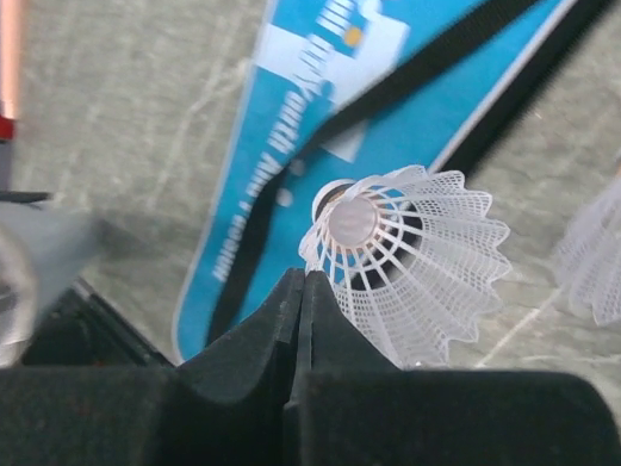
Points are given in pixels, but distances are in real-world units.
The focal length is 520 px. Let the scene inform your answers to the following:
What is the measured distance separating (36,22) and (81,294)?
0.319m

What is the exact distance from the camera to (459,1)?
0.256 metres

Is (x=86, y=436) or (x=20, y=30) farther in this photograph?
(x=20, y=30)

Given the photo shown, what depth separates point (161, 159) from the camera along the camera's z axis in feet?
1.483

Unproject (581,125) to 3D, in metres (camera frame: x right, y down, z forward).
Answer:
(0.126, -0.050, 0.235)

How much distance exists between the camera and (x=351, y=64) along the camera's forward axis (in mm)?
297

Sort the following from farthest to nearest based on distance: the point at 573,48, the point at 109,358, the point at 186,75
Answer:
the point at 109,358 > the point at 186,75 > the point at 573,48

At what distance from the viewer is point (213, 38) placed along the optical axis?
1.297ft

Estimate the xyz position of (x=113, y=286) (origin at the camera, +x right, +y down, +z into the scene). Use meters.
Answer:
(-0.196, 0.053, 0.522)

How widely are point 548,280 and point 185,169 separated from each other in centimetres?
29.5

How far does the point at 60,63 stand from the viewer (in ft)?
1.835

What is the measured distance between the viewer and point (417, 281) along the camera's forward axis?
0.583ft

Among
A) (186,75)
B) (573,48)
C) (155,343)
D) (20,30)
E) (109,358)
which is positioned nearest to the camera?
(573,48)

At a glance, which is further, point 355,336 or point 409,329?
point 409,329

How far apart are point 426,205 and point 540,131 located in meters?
0.110

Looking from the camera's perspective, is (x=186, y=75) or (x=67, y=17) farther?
(x=67, y=17)

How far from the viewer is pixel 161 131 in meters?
0.449

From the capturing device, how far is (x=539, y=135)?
24.7 centimetres

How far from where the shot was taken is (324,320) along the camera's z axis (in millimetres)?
101

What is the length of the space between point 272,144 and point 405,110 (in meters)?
0.102

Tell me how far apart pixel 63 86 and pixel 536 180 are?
19.89 inches

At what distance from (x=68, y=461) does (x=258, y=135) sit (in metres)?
0.331

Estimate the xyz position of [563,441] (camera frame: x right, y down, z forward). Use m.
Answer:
(0.015, 0.012, 0.030)
